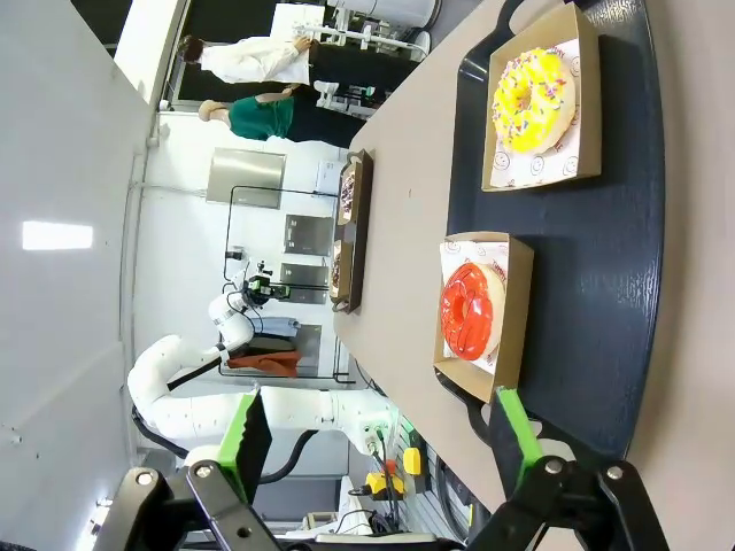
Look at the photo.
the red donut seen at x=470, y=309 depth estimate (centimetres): 38
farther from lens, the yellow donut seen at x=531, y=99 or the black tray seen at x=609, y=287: yellow donut
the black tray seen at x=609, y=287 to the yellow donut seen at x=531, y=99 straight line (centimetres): 16
